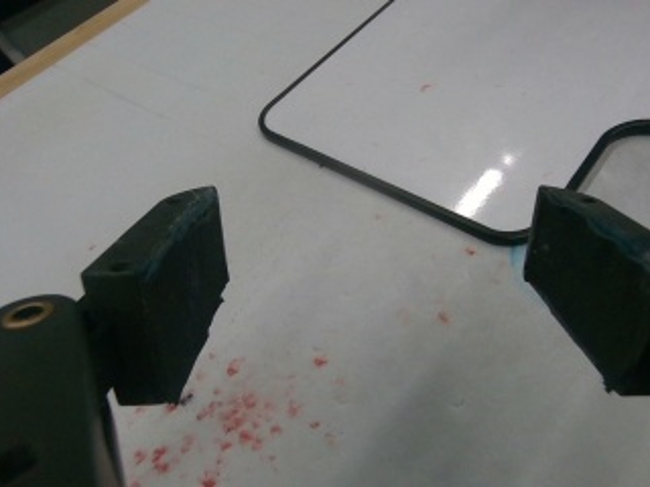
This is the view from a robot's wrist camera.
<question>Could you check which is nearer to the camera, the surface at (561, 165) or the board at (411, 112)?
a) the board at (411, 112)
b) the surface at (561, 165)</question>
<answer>b) the surface at (561, 165)</answer>
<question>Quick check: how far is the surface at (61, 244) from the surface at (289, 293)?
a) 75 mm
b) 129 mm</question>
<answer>b) 129 mm</answer>
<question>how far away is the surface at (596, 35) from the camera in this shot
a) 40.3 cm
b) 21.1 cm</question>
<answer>b) 21.1 cm</answer>
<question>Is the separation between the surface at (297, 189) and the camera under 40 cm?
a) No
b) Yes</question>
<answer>b) Yes</answer>
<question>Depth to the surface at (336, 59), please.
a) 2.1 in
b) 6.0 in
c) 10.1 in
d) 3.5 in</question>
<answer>c) 10.1 in</answer>
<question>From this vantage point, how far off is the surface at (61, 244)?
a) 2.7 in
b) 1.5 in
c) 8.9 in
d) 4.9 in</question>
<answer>c) 8.9 in</answer>
